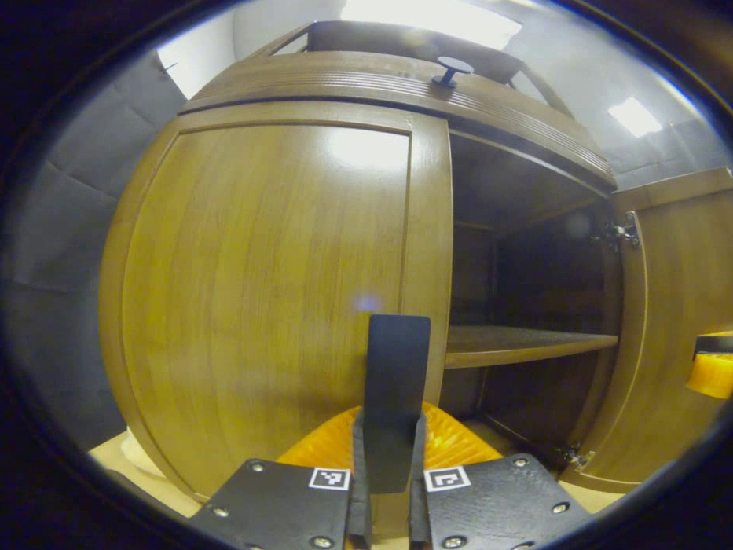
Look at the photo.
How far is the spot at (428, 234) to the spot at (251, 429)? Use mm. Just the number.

57

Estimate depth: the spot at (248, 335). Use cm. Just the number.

3.7

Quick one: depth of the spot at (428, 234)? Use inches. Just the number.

1.6

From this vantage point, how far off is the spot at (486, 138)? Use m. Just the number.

0.054

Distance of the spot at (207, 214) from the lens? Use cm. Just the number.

3.8

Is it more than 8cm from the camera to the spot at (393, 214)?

No.

